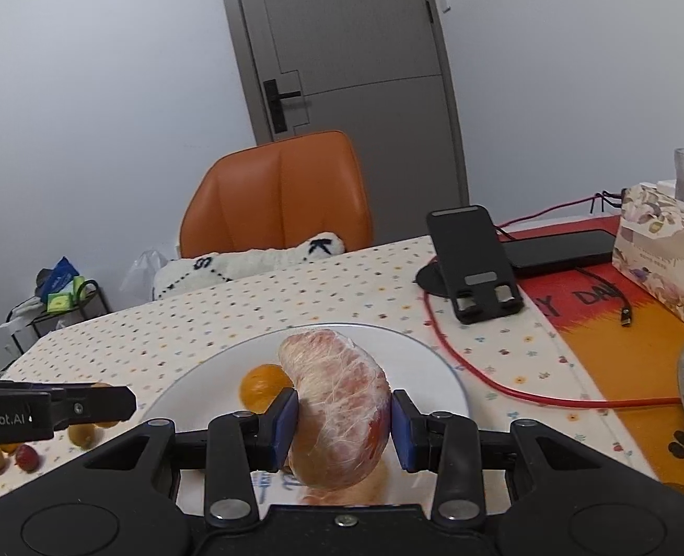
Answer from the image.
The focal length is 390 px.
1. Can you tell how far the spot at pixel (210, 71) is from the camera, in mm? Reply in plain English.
The distance from the camera to the spot at pixel (210, 71) is 1448 mm.
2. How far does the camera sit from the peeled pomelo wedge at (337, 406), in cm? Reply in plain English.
Along the camera's viewing axis, the peeled pomelo wedge at (337, 406) is 12.9 cm out.
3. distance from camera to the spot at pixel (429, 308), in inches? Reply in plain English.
From the lens, the spot at pixel (429, 308) is about 13.8 in away.
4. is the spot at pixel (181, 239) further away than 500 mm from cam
Yes.
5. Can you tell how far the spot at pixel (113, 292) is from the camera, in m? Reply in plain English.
The camera is separated from the spot at pixel (113, 292) by 1.779 m.
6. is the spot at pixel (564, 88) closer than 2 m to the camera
Yes.
